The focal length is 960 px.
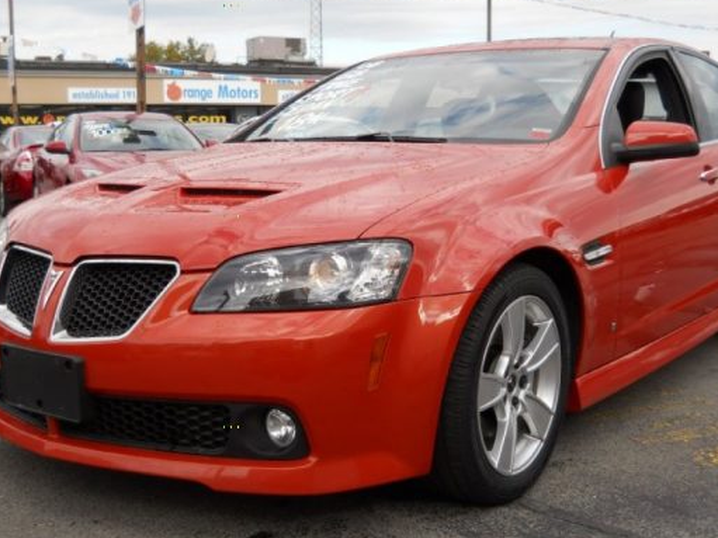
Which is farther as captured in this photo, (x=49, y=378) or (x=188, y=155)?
(x=188, y=155)

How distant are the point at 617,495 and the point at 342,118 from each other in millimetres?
1872

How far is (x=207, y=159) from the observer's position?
3608 millimetres

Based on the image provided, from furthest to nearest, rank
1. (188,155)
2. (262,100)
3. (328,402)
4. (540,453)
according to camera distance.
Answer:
(262,100)
(188,155)
(540,453)
(328,402)

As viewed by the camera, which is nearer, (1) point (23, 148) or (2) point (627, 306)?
(2) point (627, 306)

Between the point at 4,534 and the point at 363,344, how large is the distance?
1.13m

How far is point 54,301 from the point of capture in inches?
106

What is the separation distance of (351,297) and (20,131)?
527 inches

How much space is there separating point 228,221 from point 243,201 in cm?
16

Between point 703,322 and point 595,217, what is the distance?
1.19m

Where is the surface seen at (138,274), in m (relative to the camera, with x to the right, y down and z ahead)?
(-0.60, 0.02, 2.63)

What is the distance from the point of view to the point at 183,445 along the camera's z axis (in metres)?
2.61

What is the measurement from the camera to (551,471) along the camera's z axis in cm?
315

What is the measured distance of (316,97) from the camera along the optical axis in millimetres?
4347

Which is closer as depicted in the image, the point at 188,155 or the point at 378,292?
the point at 378,292

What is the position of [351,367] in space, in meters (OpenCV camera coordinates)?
(-0.02, 0.25, 2.46)

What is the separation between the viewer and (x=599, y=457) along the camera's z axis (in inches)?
129

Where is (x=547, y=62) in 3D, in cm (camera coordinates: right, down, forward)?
(76, -83, 386)

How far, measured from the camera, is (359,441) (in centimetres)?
252

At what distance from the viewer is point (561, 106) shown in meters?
3.55

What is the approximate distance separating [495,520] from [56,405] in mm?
1259

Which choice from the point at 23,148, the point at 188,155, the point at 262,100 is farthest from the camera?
the point at 262,100

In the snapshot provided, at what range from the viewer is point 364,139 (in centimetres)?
365
